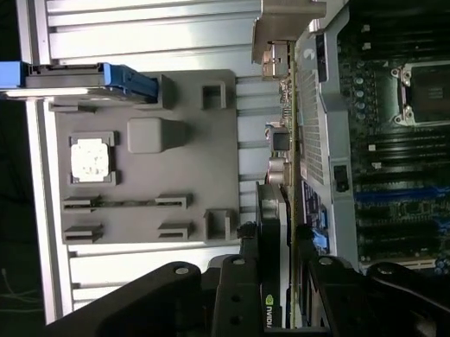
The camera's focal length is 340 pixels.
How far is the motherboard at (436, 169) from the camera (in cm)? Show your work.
Real size ≈ 30.6 cm
Edge pixels: (436, 14), (436, 273)
Size in the image = 273 − 14 = 259 px
Depth = focal length × real size ÷ size in the image = 340 × 30.6 ÷ 259 = 40.2 cm
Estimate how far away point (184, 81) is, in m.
0.41
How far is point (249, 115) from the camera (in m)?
0.42
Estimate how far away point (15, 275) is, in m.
1.27
